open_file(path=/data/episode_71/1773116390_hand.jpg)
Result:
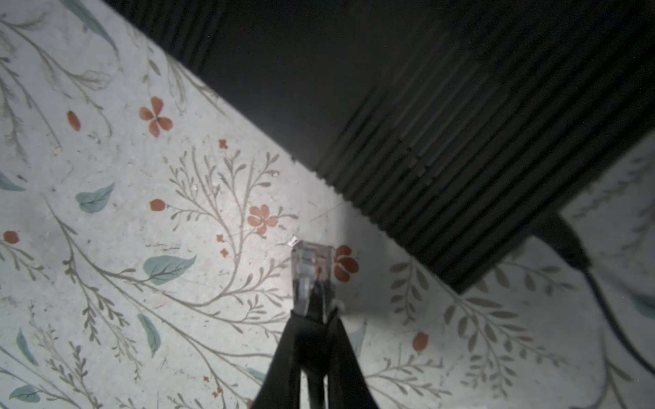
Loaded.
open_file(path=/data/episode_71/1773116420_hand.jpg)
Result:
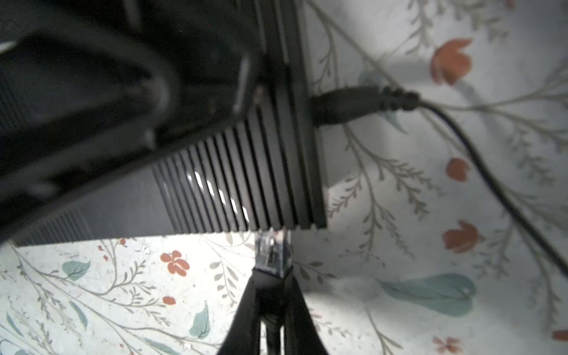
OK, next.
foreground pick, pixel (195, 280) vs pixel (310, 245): pixel (310, 245)
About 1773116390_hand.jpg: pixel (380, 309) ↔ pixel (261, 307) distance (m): 0.05
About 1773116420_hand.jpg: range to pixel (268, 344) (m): 0.06
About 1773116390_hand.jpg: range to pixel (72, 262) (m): 0.12
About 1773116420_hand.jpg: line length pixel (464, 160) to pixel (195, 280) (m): 0.13
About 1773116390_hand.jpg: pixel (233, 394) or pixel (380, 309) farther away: pixel (233, 394)
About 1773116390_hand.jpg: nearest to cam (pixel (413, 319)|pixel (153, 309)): pixel (413, 319)
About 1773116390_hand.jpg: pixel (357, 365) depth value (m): 0.07
